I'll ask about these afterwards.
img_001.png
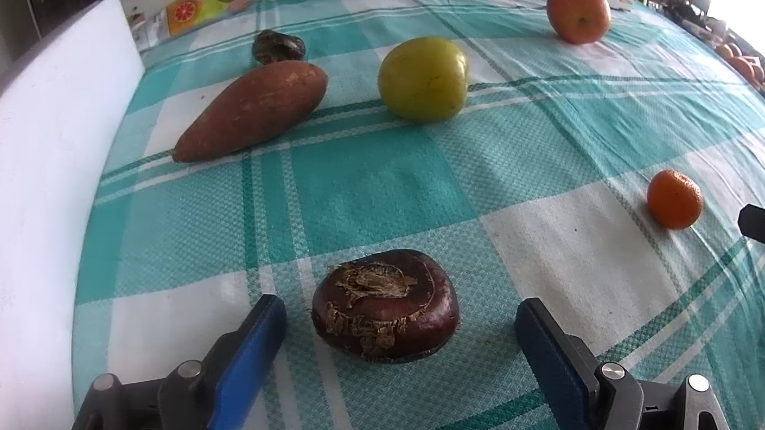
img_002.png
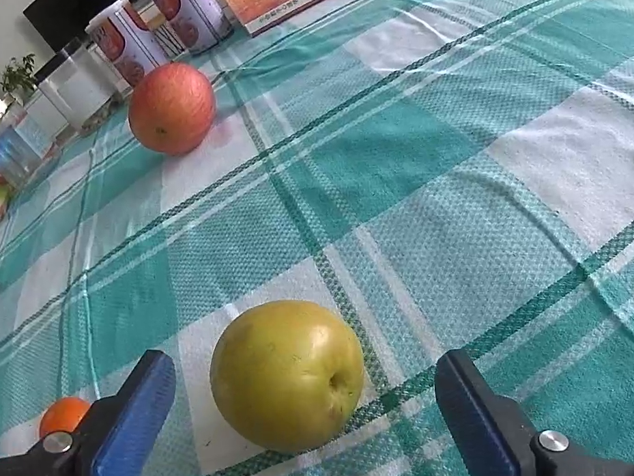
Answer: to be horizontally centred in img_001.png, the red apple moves left.
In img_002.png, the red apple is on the left.
